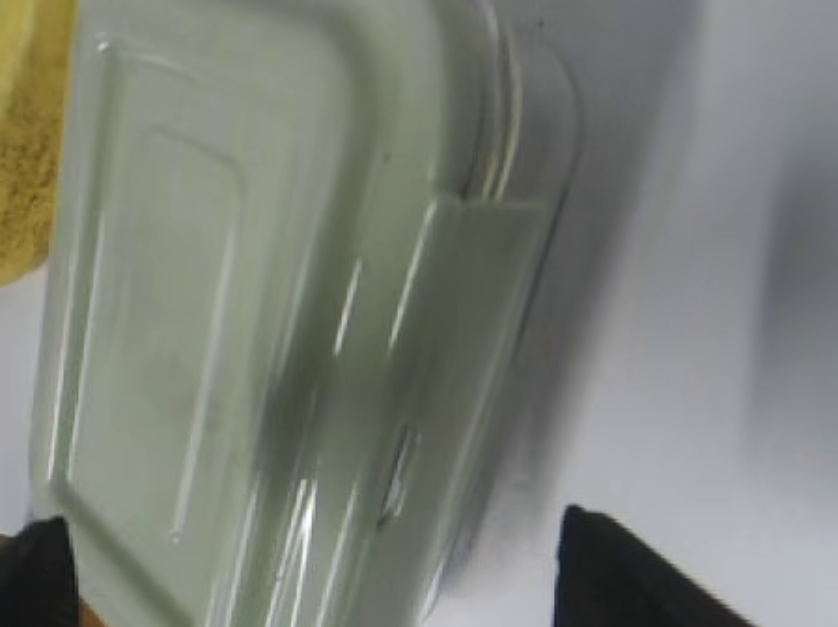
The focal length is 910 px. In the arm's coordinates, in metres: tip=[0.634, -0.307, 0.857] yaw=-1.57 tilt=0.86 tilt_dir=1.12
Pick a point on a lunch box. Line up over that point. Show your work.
Lunch box: at (282, 346)
Where the gripper would land: (586, 497)
Offset right in the picture ≈ -0.019 m
Offset up in the picture ≈ 0.030 m
Picture right, in the arm's axes = (cos(yaw), sin(yaw)) = (cos(-1.57), sin(-1.57)) = (0.001, -1.000)
Picture up, in the arm's axes = (-sin(yaw), cos(yaw)) = (1.000, 0.001)
Move = offset right · picture right + offset up · picture up = -0.019 · (0.001, -1.000) + 0.030 · (1.000, 0.001) = (0.030, 0.019) m
Goal = tip + move = (0.634, -0.307) + (0.030, 0.019) = (0.664, -0.288) m
Distance to move = √(0.030² + 0.019²) = 0.036 m
Lined up before the move (within 0.02 m)? 0.036 ≥ 0.02, so no
